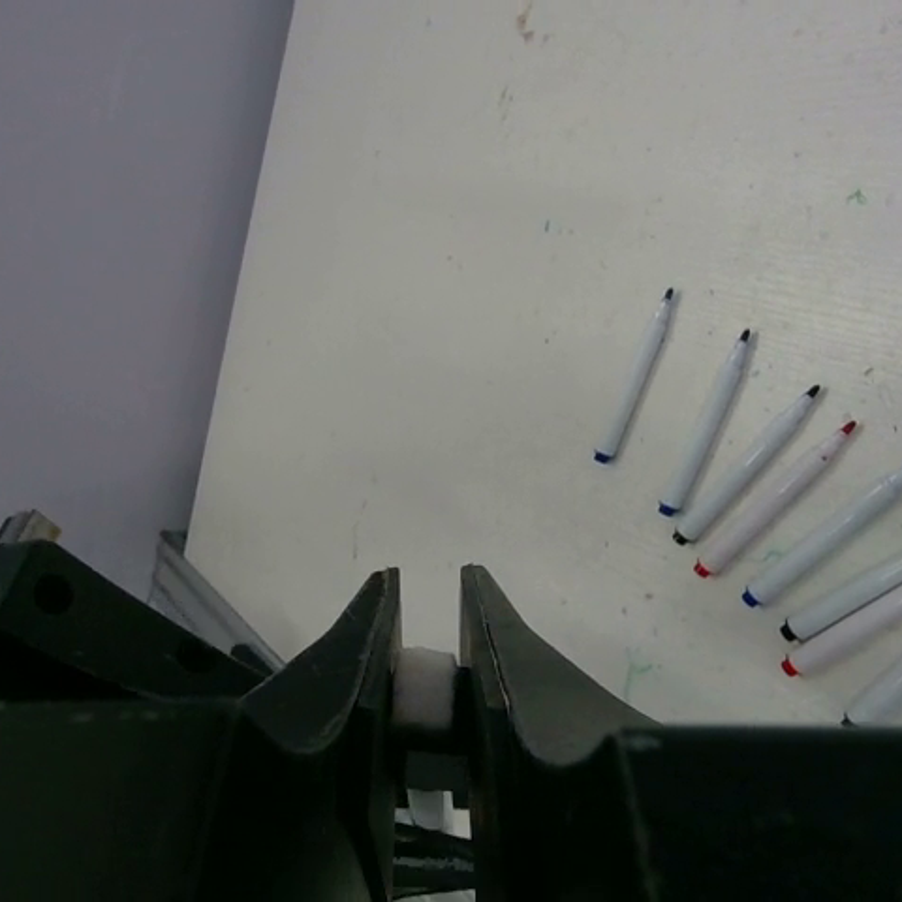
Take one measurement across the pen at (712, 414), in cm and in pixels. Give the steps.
Physical size ≈ 8.6 cm
Opposite edges: (666, 516), (749, 336)
Size in the image = √((749 - 666)² + (516 - 336)²) = 198 px
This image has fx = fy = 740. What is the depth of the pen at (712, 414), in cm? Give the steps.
Depth = focal length · physical size / size in the image = 740 · 8.6 / 198 = 32.1 cm
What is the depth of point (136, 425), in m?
0.701
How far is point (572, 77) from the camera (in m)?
0.398
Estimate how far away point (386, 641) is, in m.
0.105
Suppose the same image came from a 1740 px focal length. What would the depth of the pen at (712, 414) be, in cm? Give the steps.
Depth = focal length · physical size / size in the image = 1740 · 8.6 / 198 = 75.6 cm
